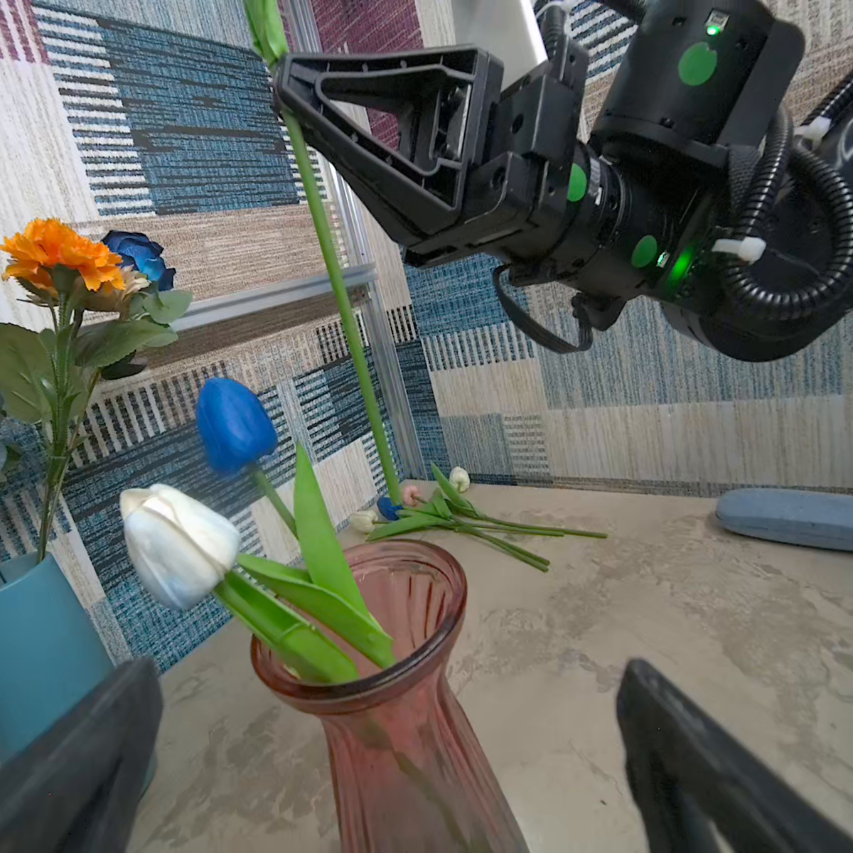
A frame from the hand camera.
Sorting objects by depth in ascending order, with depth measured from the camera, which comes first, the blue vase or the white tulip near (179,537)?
the white tulip
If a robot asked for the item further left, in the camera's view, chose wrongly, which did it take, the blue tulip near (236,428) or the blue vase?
the blue tulip
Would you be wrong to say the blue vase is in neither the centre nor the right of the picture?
no
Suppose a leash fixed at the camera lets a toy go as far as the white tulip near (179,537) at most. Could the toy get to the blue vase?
no
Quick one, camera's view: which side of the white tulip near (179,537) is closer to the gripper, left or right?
right
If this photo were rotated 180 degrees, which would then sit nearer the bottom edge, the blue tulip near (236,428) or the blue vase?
the blue tulip
